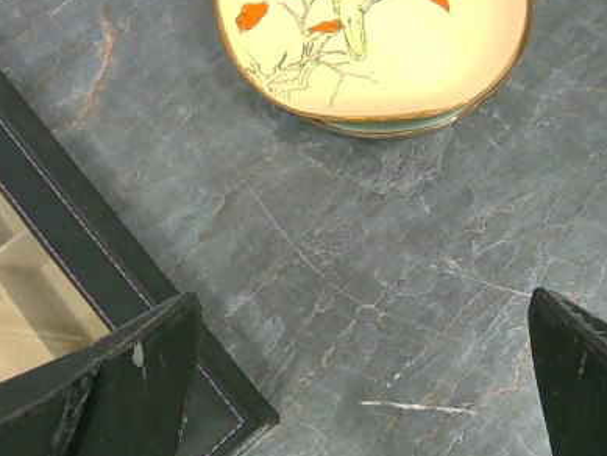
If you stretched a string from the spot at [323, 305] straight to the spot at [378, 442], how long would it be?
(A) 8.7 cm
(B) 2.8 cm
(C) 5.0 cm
A
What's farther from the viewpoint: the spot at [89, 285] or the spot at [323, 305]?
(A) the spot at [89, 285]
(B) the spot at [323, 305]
B
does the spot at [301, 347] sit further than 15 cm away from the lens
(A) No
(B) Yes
B
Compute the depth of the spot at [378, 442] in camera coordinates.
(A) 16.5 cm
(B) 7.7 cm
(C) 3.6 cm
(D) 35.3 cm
D
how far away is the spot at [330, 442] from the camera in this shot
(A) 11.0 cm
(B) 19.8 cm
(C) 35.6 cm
C
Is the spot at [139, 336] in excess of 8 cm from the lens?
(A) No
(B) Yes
B
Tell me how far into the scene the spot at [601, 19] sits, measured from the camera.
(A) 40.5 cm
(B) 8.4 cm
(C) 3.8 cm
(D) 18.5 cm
A
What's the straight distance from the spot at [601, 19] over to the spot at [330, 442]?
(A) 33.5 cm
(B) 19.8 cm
A
